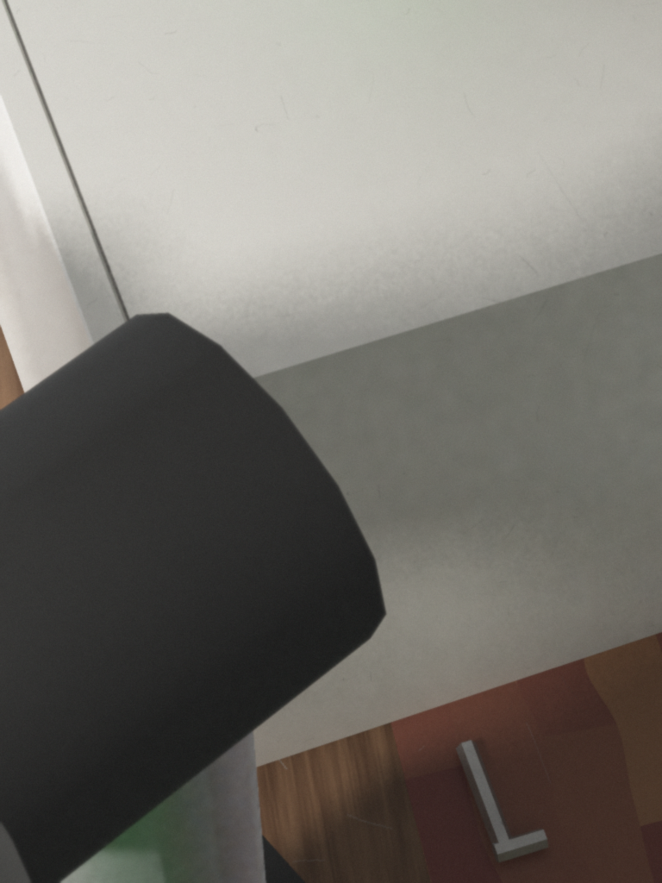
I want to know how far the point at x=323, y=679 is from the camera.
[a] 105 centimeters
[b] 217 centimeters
[a] 105 centimeters

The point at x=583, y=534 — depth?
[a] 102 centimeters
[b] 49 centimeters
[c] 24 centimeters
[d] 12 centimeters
[a] 102 centimeters

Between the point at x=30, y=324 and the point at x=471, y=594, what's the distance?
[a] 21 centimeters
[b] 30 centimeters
[a] 21 centimeters

